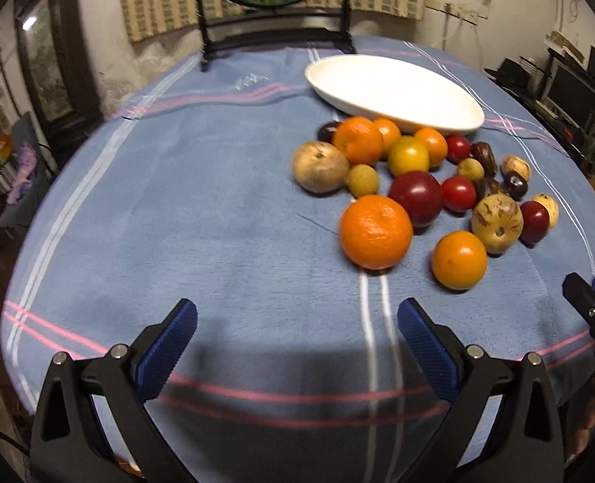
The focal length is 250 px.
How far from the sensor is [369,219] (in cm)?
13.2

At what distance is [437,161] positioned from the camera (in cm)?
19.3

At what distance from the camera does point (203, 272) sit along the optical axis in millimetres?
154

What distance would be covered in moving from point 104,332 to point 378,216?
0.198m

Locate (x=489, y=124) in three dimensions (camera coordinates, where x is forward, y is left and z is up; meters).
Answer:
(0.263, -0.302, 0.178)

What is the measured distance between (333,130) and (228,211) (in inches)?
4.75

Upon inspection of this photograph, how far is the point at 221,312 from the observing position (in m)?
0.137

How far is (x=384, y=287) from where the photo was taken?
14.5 centimetres

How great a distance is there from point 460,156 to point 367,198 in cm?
15.2

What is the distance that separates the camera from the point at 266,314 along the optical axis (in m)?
0.136

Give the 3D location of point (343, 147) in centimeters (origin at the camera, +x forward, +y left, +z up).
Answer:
(18.9, -3.8, 7.7)

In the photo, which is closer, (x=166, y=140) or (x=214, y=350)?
(x=214, y=350)

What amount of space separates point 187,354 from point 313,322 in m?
0.076

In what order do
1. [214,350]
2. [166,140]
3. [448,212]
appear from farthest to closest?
[166,140], [448,212], [214,350]

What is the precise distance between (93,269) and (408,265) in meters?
0.247

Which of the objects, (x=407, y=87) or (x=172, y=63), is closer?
(x=407, y=87)

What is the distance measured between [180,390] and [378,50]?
0.711m

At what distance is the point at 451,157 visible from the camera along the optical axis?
0.208 metres

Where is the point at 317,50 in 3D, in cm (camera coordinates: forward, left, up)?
(46.0, -5.0, 45.7)

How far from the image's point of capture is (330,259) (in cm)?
15.7

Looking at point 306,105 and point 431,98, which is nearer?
point 306,105

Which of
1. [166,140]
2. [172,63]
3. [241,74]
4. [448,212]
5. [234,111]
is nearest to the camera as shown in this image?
[448,212]

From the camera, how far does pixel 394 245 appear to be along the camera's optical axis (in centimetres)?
13.1
